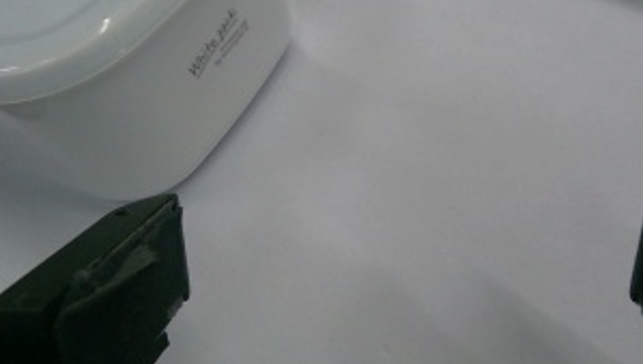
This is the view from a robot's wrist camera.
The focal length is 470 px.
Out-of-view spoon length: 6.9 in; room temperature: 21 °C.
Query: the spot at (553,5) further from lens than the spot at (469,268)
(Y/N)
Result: Y
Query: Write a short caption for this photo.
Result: A white lidded container sits on a pale surface near dark gripper fingers.
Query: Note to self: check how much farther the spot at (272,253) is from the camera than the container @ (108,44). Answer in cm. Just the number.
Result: 3.0
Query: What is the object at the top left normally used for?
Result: It is normally used for storing things, such as food.
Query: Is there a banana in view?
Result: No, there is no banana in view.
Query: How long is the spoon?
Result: The spoon is 6.9 in long.
